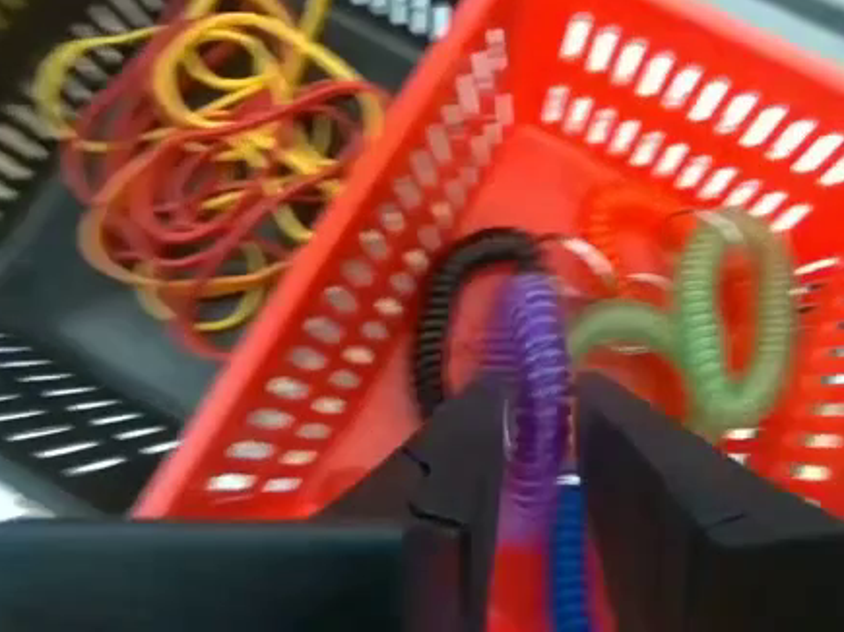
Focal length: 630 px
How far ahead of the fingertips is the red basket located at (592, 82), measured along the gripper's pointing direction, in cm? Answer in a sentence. The red basket located at (592, 82) lies ahead of the gripper tips, along the gripper axis, by 7 centimetres.
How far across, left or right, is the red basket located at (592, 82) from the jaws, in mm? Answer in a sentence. The arm's lateral step to align the jaws with the red basket located at (592, 82) is 15 millimetres right.
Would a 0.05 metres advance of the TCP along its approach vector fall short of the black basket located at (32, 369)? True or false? false
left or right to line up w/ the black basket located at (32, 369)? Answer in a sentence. To reach the black basket located at (32, 369), the hand has to go left.
